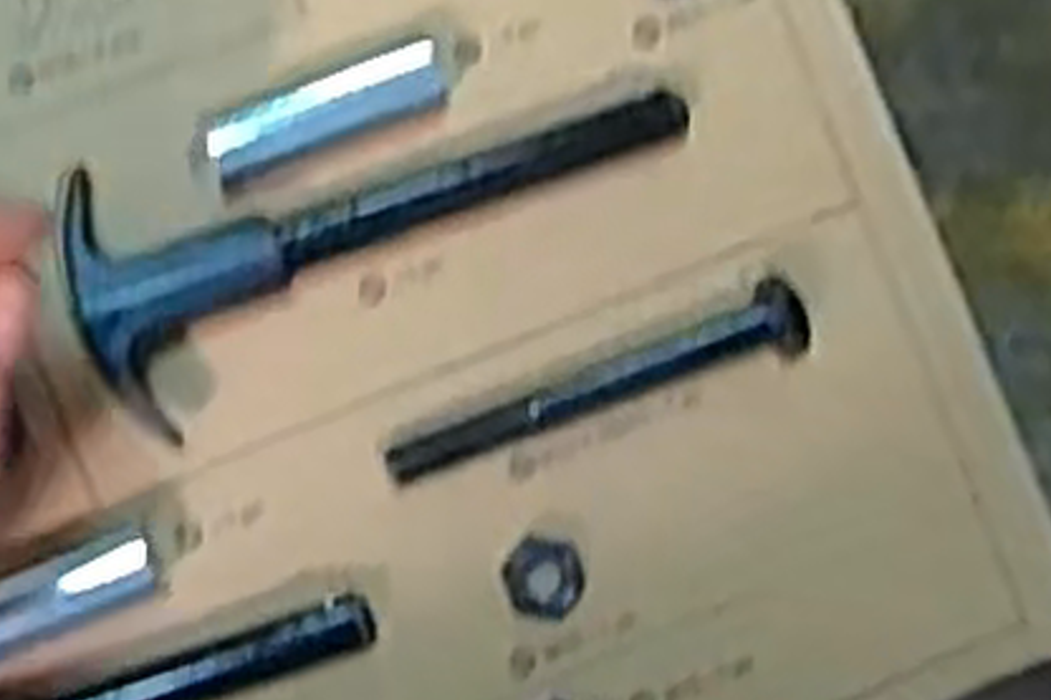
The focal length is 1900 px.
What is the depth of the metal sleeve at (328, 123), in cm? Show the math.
Edge pixels: (203, 161), (455, 61)
True size ≈ 5.6 cm
Size in pixels = sqrt((455 - 203)^2 + (161 - 61)^2) = 271 px
Depth = focal length * true size / size in pixels = 1900 * 5.6 / 271 = 39.3 cm
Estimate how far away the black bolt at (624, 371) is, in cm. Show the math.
Edge pixels: (393, 483), (805, 305)
True size ≈ 9.3 cm
Size in pixels = sqrt((805 - 393)^2 + (483 - 305)^2) = 449 px
Depth = focal length * true size / size in pixels = 1900 * 9.3 / 449 = 39.4 cm
